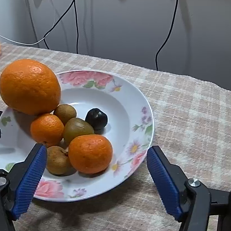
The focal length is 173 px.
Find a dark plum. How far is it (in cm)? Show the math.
Location: (96, 118)
Edge pixels: (89, 110), (104, 127)
Size in pixels = sqrt((104 - 89)^2 + (127 - 110)^2) = 23 px
Actual size ≈ 2.6 cm
Depth = focal length * actual size / size in pixels = 173 * 2.6 / 23 = 19.6 cm
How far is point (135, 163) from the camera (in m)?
0.139
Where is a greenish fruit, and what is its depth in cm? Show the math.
Location: (78, 130)
Edge pixels: (62, 135), (88, 123)
Size in pixels = sqrt((88 - 62)^2 + (135 - 123)^2) = 29 px
Actual size ≈ 2.9 cm
Depth = focal length * actual size / size in pixels = 173 * 2.9 / 29 = 17.3 cm
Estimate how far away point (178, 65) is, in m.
0.414
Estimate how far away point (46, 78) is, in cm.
17.1
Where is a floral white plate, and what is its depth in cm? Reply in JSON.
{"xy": [130, 100], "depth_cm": 20.4}
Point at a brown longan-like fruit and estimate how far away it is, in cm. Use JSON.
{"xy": [58, 160], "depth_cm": 15.1}
